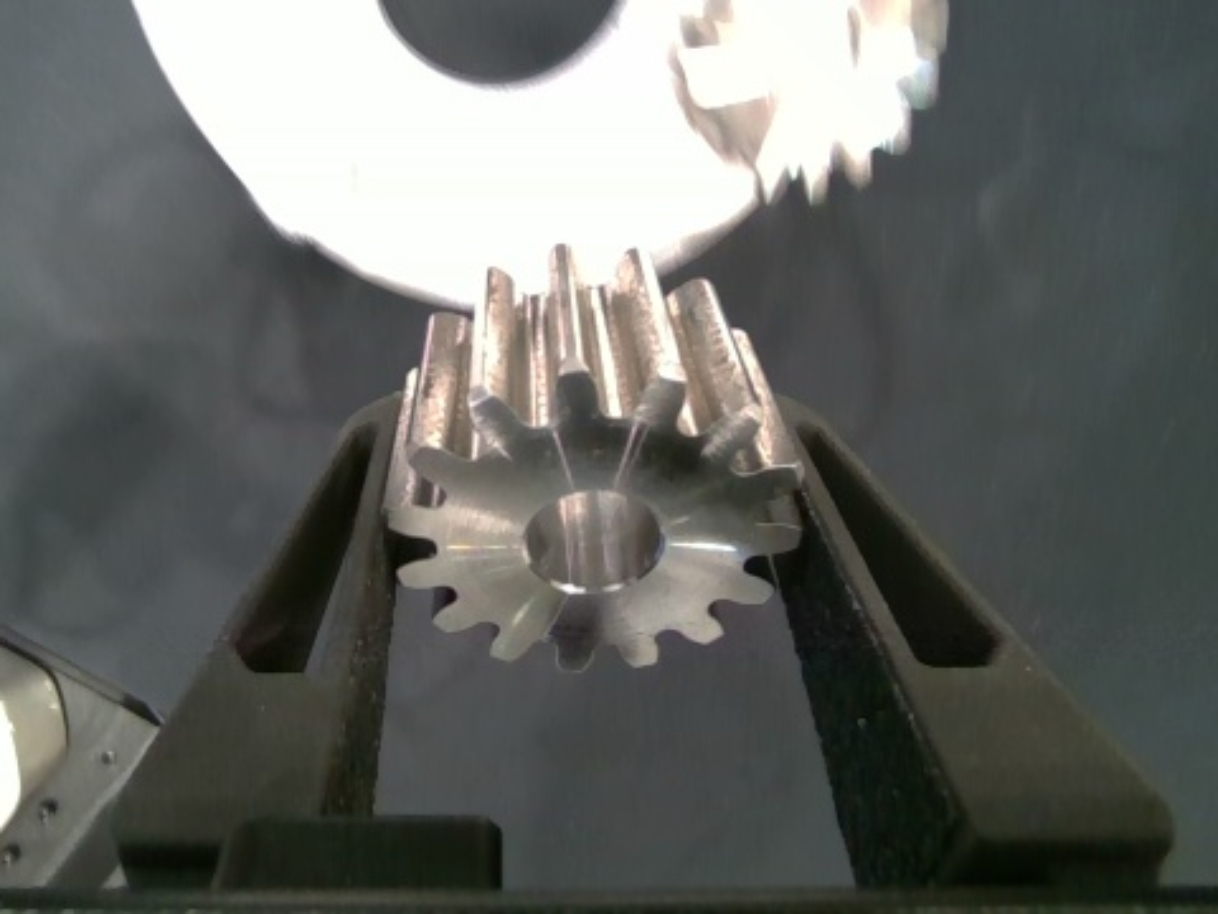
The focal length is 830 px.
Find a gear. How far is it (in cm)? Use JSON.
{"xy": [595, 478], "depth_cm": 9.2}
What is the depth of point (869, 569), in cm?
9.3
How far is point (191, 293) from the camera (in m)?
0.199
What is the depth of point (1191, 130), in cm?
17.5
